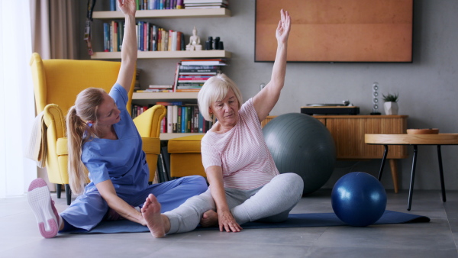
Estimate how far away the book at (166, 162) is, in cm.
468.4
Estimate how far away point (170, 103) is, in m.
4.898
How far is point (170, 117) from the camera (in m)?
4.875
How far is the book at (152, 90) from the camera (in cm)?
491.4
